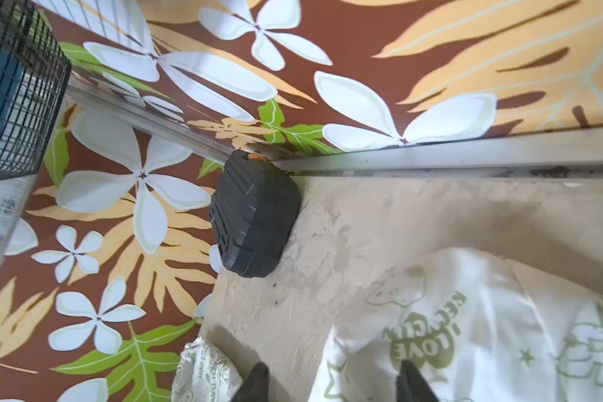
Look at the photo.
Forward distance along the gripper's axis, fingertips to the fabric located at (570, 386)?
0.028 m
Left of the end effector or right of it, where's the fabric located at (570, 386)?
right
